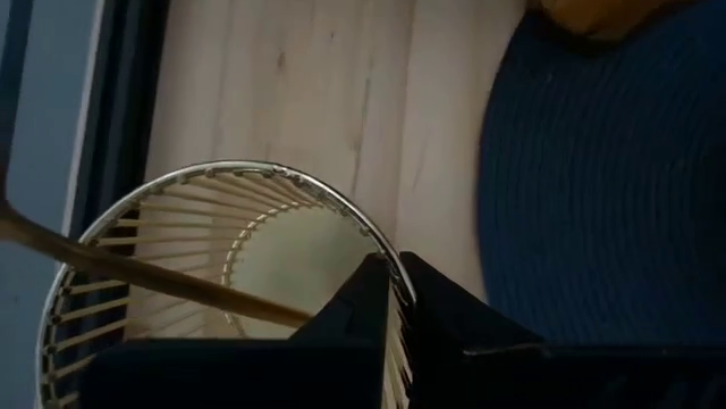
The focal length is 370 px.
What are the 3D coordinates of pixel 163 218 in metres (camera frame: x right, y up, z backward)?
(-0.095, -0.005, -0.172)

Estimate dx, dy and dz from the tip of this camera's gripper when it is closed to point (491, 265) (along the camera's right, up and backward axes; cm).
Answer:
(4.8, -0.7, -6.0)

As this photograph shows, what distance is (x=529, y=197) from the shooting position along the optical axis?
17.0 cm

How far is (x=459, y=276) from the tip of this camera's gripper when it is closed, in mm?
70

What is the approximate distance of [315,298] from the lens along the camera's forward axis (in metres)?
0.171

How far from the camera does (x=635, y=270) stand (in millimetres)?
164

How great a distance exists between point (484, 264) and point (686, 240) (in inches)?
3.58

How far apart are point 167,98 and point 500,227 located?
178 mm

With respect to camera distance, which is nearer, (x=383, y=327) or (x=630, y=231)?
(x=383, y=327)

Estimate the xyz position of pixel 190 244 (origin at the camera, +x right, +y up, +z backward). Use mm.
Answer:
(-85, -18, -177)

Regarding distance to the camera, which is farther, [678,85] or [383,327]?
[678,85]

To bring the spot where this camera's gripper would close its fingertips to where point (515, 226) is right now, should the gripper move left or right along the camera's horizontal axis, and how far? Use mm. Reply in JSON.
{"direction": "right", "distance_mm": 59}

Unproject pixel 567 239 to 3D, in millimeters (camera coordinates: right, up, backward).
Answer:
(93, -14, -167)

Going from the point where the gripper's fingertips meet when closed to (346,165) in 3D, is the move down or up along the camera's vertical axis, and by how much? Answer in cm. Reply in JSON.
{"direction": "up", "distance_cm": 3.9}

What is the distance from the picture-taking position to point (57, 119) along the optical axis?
0.185 meters

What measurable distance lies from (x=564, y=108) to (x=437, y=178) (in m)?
0.069

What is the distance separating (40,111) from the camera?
186 mm

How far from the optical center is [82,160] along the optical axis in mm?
180

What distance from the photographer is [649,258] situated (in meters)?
0.165

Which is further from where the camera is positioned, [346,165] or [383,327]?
[346,165]

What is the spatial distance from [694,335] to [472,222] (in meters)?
0.108

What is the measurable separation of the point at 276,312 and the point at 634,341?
16.1 cm

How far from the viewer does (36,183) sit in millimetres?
181

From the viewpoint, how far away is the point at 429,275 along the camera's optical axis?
87mm

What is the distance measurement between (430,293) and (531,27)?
0.528 ft
